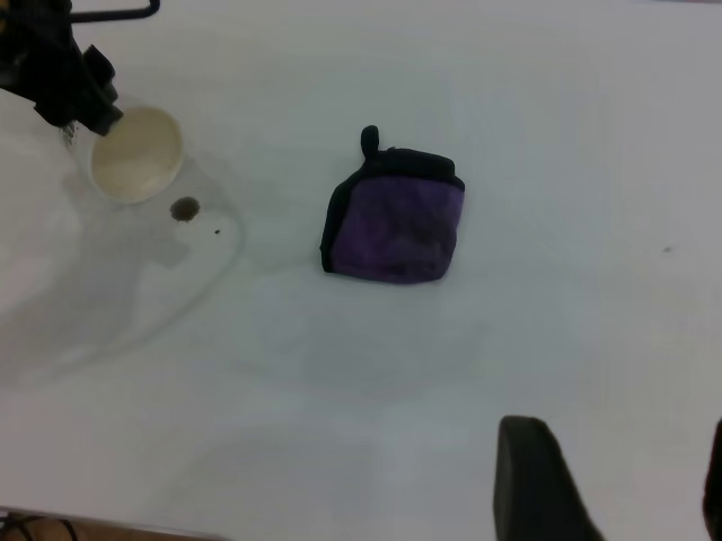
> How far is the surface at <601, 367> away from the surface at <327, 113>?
332 millimeters
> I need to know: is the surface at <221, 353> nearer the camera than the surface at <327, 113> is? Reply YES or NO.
YES
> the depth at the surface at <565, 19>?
684 millimeters
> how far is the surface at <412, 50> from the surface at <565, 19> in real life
155 millimeters
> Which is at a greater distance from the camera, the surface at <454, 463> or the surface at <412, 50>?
the surface at <412, 50>
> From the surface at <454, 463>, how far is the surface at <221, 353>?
189 millimeters
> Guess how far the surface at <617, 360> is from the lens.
495 millimeters
